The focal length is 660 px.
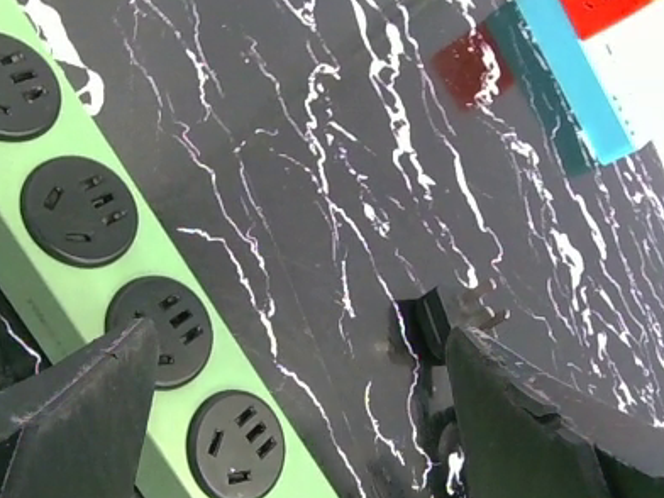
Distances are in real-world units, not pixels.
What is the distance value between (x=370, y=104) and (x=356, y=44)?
38 millimetres

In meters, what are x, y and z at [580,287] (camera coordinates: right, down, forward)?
(0.172, 0.027, 0.462)

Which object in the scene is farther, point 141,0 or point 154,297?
point 141,0

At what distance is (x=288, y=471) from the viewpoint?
0.726 ft

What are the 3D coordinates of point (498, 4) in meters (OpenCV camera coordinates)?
(0.131, -0.192, 0.525)

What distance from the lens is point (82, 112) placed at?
215mm

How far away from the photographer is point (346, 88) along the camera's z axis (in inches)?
14.22

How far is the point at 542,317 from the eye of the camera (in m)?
0.42

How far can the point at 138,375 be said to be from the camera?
13.2 cm

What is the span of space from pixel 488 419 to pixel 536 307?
308 mm

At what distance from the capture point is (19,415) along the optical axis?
0.09 meters

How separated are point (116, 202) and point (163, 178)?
0.180ft

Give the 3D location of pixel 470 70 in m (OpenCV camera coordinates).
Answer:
(0.095, -0.123, 0.459)

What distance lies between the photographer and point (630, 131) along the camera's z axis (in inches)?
21.16

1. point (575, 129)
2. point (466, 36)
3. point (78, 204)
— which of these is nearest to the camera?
point (78, 204)

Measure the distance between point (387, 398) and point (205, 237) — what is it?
0.11 m

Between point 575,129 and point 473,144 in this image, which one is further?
point 575,129

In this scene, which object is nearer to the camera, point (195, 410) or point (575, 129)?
point (195, 410)

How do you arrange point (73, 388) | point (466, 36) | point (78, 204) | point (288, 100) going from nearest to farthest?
point (73, 388) → point (78, 204) → point (288, 100) → point (466, 36)

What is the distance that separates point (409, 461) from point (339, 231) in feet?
0.37

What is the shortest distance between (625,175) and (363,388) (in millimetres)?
397

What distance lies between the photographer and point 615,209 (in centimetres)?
54.5

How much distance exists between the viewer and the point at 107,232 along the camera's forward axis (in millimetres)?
204
